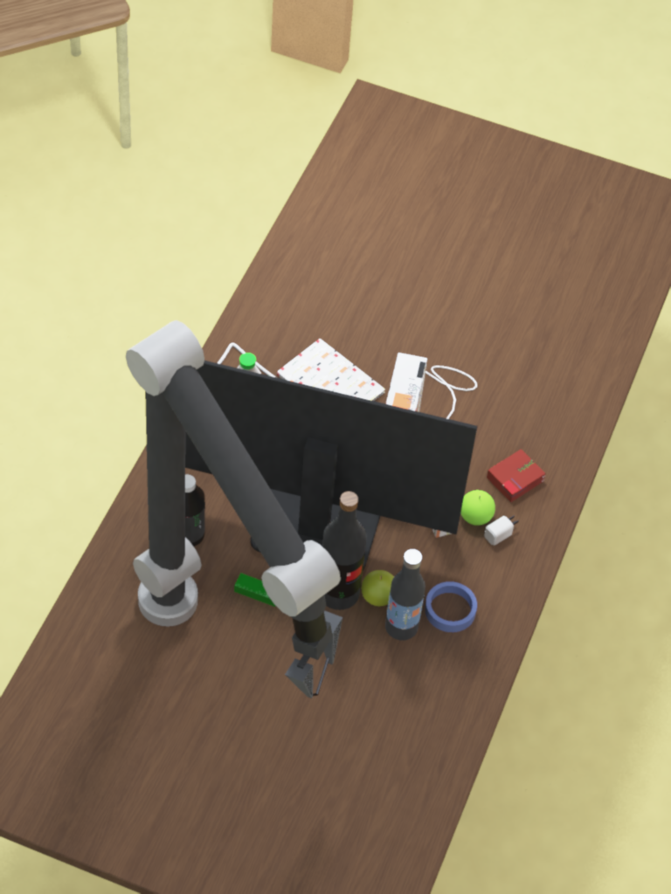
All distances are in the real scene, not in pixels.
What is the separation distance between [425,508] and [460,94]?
2172mm

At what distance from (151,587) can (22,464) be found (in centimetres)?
122.8

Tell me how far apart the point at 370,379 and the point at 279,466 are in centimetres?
41.1

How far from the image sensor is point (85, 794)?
3317 mm

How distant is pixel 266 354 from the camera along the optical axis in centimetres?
390.0

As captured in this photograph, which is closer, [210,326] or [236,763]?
[236,763]

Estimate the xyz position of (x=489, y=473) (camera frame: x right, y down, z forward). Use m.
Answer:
(0.294, 0.051, 3.733)

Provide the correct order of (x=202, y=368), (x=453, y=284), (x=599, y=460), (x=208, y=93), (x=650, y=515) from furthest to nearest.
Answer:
(x=208, y=93)
(x=650, y=515)
(x=453, y=284)
(x=599, y=460)
(x=202, y=368)

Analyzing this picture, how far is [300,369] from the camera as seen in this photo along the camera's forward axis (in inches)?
152.37

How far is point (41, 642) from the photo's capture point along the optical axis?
3486 mm

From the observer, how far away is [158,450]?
122.71 inches

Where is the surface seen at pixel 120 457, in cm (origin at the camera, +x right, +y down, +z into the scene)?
(-50.6, 2.4, 460.8)

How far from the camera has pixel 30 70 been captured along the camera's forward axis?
535.4 centimetres

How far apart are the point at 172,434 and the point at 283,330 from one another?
2.935 ft

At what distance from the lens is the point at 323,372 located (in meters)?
3.869

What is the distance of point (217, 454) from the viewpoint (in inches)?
116.07

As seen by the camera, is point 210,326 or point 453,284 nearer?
point 453,284
